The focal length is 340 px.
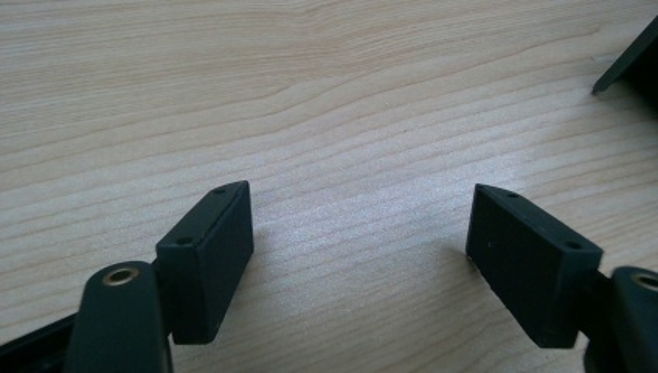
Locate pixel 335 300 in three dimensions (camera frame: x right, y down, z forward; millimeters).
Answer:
(2, 35, 104)

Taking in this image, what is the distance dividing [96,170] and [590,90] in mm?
206

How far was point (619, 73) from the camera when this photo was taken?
13.5cm

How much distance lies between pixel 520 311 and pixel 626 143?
4.27 inches

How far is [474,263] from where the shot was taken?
110 mm

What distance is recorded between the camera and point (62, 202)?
11.6cm

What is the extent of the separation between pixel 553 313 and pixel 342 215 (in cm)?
6.6

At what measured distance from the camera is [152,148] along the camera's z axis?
12.7 centimetres

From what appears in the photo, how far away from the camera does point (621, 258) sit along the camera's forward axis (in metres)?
0.113

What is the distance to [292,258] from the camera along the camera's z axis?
11.0cm

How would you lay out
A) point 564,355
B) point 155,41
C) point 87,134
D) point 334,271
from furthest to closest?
point 155,41, point 87,134, point 334,271, point 564,355

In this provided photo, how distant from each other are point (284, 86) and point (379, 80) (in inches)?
1.63

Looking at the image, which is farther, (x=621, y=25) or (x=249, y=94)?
(x=621, y=25)

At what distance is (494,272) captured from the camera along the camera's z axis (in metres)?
0.084

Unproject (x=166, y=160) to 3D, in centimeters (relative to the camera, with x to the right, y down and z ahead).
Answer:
(-6.1, -1.0, 12.5)

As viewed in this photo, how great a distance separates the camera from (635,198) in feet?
0.409

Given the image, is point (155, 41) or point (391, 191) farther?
point (155, 41)

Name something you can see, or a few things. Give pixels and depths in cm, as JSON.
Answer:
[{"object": "rack", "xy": [632, 58], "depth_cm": 12.8}]
